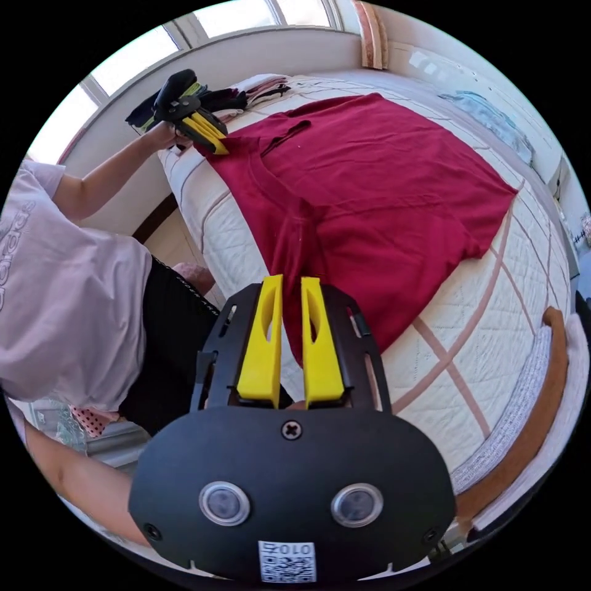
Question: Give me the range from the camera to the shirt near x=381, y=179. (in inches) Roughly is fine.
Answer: 7 inches.

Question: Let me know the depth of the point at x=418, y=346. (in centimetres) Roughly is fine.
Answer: 14 centimetres.

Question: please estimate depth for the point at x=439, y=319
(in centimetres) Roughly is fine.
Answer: 14 centimetres.

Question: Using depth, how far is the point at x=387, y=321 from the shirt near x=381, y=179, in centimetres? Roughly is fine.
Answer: 19 centimetres.

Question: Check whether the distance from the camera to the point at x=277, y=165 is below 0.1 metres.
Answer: No.

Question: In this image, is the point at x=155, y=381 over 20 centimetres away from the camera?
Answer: Yes.

